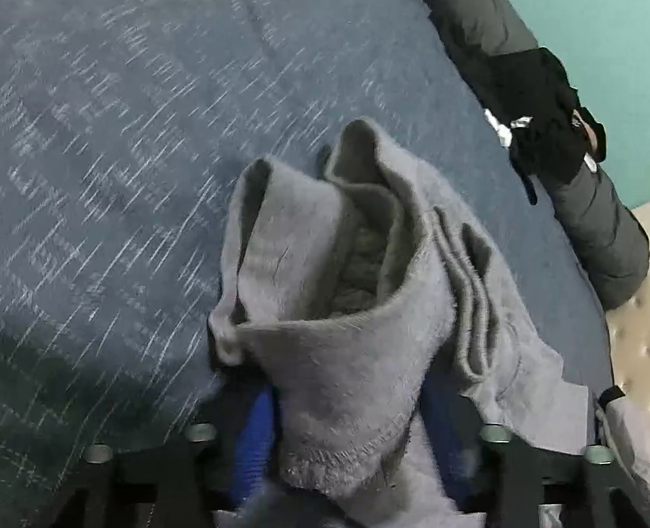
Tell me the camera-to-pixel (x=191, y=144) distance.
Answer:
Approximately 133 mm.
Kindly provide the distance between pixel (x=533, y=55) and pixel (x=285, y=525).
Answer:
Approximately 955 mm.
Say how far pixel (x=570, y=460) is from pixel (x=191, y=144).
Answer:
Approximately 163 mm.
